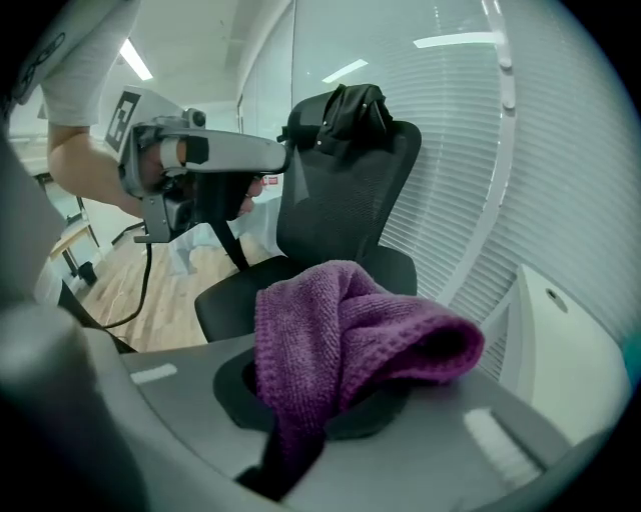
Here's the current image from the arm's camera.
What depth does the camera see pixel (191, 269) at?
73.4 cm
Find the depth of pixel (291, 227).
62.5 cm
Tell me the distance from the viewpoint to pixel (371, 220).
43.7 cm
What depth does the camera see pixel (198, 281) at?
118.5 cm
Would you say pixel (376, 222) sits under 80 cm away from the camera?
Yes
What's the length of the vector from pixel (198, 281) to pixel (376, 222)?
154.1 cm
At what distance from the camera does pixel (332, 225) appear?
52.3 cm
